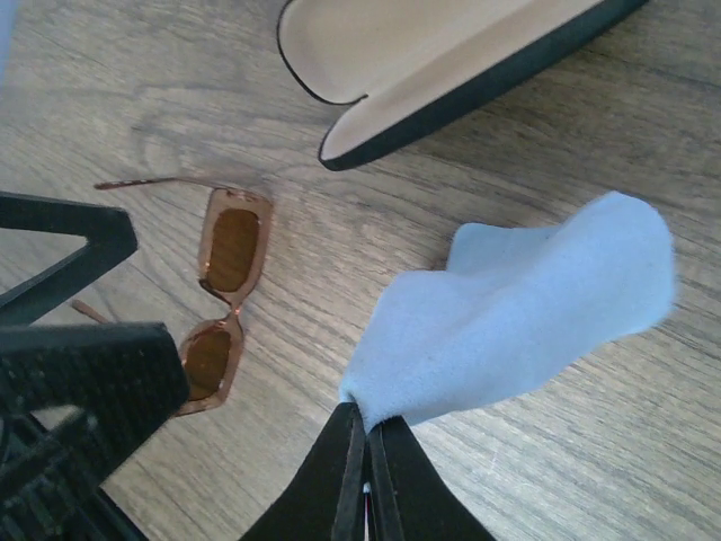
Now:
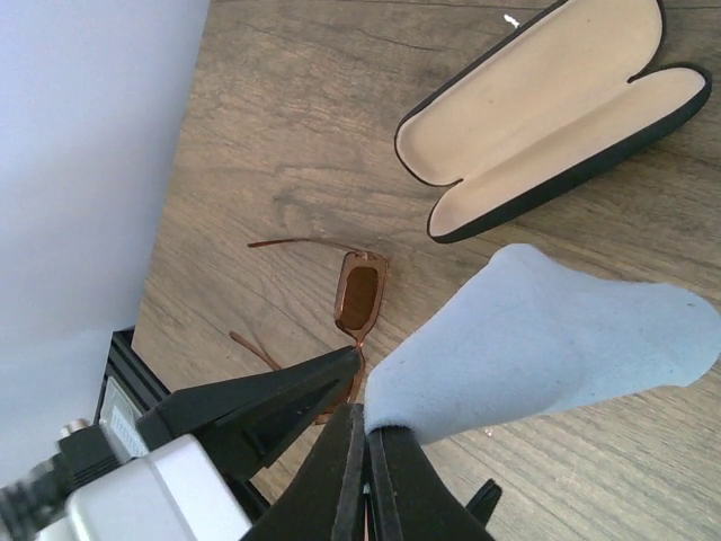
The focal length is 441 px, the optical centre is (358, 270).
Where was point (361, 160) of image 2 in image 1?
[241, 76]
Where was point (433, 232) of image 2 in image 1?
[325, 156]
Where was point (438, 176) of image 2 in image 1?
[337, 91]
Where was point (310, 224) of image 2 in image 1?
[178, 161]
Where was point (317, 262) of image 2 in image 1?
[185, 208]
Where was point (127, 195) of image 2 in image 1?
out of view
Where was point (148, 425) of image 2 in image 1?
moved
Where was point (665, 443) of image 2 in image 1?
[601, 421]
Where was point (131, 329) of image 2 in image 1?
out of view
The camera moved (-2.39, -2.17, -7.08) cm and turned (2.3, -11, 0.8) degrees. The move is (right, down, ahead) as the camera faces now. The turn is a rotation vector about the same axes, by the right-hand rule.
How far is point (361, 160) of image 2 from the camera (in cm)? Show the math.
Match in image 1: (241, 76)
Lens distortion: small
With the camera's turn undone = (241, 76) rotated by (-2.3, 11, -0.8) degrees = (327, 103)
Parallax in y = 103 - 160 = -57 px
Pixels from centre = 103 - 270 = -167 px
Depth = (focal length × move down - pixels from centre × move ahead) / parallax = (441 × (-2.17) - (-167) × (-7.08)) / (-57) = (-956.97 - 1182.36) / (-57) = -2139.33 / (-57) = 37.5 cm
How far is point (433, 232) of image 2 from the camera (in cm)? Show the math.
Match in image 1: (325, 156)
Lens distortion: small
With the camera's turn undone = (325, 156) rotated by (-2.3, 11, -0.8) degrees = (408, 174)
Parallax in y = 174 - 232 = -58 px
Pixels from centre = 174 - 270 = -96 px
Depth = (focal length × move down - pixels from centre × move ahead) / parallax = (441 × (-2.17) - (-96) × (-7.08)) / (-58) = (-956.97 - 679.68) / (-58) = -1636.65 / (-58) = 28.2 cm
